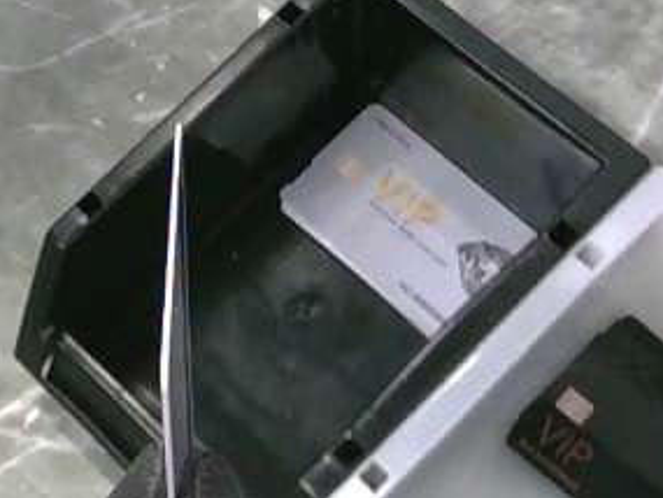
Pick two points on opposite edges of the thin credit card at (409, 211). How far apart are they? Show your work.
True size ≈ 5.6 cm
Opposite edges: (357, 273), (450, 163)
Size in pixels = √((450 - 357)² + (273 - 163)²) = 144 px
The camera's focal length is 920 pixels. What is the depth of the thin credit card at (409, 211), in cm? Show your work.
Depth = focal length × true size / size in pixels = 920 × 5.6 / 144 = 35.8 cm
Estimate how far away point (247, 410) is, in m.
0.343
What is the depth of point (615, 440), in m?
0.317
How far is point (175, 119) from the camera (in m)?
0.289
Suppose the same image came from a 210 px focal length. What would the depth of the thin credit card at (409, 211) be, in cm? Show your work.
Depth = focal length × true size / size in pixels = 210 × 5.6 / 144 = 8.2 cm
